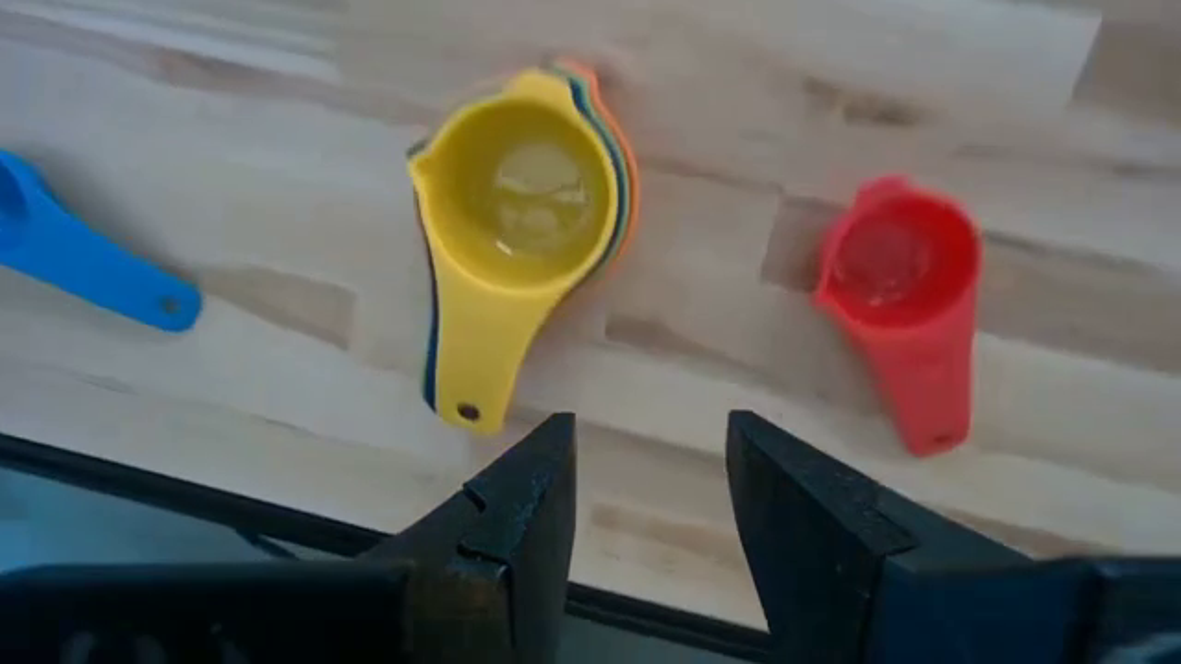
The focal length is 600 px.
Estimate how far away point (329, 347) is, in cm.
30.7
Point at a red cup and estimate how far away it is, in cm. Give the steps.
Position in the image: (899, 255)
Edges: (826, 310), (973, 320)
Size in pixels = √((973 − 826)² + (320 − 310)²) = 147 px
Real size ≈ 5.9 cm
Distance = focal length × real size / size in pixels = 600 × 5.9 / 147 = 24.1 cm
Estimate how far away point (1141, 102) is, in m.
0.24
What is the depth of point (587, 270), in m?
0.22
